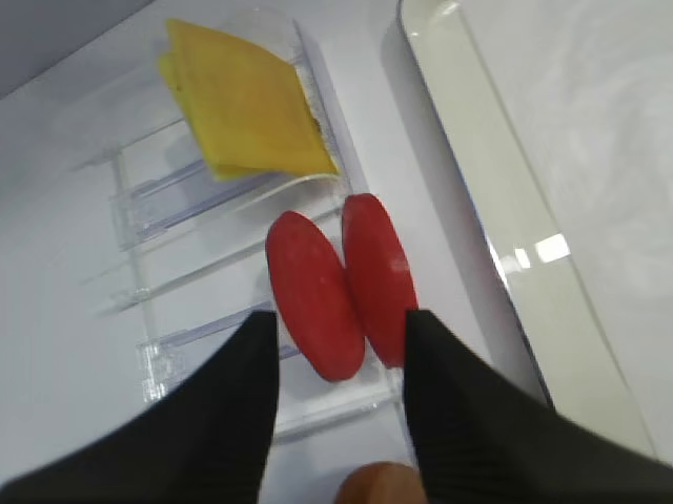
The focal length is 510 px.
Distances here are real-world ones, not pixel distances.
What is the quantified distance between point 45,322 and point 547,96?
0.381 metres

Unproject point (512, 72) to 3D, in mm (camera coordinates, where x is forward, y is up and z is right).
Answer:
(280, 84, 94)

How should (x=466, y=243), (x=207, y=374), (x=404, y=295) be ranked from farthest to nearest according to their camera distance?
(x=466, y=243) > (x=404, y=295) > (x=207, y=374)

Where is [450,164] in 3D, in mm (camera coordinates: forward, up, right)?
(288, 36, 63)

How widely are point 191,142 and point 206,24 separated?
0.290 ft

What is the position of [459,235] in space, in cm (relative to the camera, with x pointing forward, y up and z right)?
(27.9, -0.4, 6.6)

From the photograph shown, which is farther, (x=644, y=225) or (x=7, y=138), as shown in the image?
(x=7, y=138)

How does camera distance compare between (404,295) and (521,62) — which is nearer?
(404,295)

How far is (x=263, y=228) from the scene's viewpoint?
1.081 feet

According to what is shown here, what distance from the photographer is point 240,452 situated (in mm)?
80

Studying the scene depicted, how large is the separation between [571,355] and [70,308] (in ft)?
1.115

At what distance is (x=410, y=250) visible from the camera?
0.949 ft

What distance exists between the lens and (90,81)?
416 millimetres

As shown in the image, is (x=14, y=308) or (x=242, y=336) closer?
(x=242, y=336)

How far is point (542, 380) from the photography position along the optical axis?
250 millimetres

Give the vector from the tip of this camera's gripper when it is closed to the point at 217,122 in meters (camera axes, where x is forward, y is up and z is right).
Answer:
(0.127, 0.079, -0.059)

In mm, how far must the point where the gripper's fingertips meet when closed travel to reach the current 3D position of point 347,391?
180

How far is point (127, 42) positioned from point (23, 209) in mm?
161

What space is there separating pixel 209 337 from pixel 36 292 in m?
0.170

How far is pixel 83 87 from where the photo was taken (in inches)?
16.46

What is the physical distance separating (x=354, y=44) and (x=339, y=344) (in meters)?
0.190

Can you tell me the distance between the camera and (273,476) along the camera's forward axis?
29.9 cm

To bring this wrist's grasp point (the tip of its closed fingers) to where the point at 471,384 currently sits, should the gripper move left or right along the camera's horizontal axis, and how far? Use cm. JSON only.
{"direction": "right", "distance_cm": 2.0}

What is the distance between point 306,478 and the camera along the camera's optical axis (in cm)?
29.1

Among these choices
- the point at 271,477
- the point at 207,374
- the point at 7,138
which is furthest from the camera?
the point at 7,138

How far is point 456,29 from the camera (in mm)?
296

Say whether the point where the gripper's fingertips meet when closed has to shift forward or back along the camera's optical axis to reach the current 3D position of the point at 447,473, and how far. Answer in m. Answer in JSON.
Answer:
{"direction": "back", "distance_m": 0.037}
